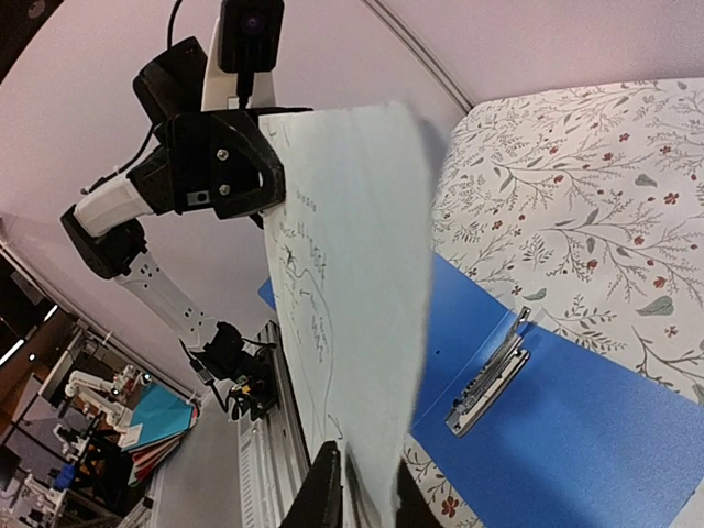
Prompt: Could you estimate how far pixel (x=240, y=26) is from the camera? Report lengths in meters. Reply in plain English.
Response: It's 0.177 m away.

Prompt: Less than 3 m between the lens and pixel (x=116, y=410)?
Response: Yes

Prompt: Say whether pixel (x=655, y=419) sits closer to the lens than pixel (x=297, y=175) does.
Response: No

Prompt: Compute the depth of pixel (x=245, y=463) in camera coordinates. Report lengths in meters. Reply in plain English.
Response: The camera is 0.528 m from pixel (x=245, y=463).

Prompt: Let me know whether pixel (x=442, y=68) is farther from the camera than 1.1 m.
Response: No

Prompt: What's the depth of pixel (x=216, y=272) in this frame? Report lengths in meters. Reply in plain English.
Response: Roughly 0.802 m from the viewpoint.

